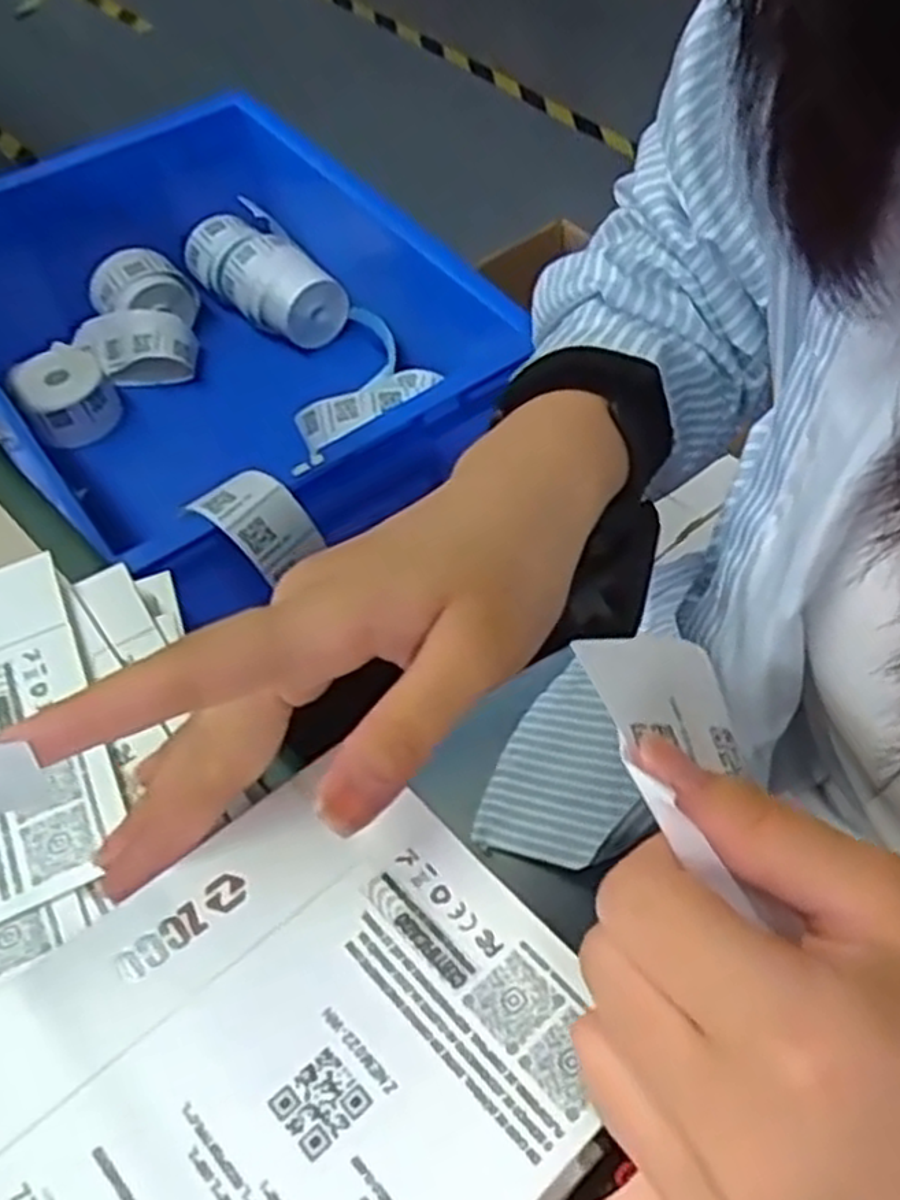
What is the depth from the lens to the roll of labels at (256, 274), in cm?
80.3
